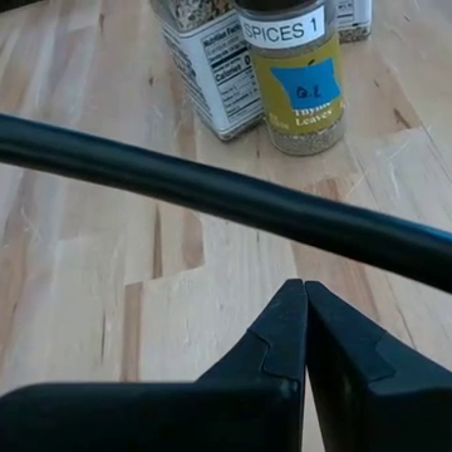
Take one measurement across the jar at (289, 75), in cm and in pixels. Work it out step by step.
True size ≈ 4.1 cm
Opposite edges: (256, 79), (341, 71)
Size in the image = √((341 - 256)² + (79 - 71)²) = 85 px
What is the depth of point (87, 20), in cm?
38.7
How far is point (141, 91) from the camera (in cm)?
30.0
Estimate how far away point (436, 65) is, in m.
0.249
